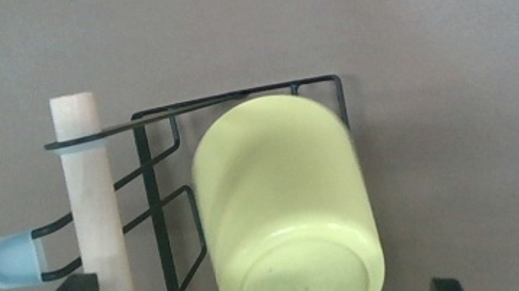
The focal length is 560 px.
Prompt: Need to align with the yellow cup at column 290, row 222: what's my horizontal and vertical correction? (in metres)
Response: right by 0.006, then up by 0.015

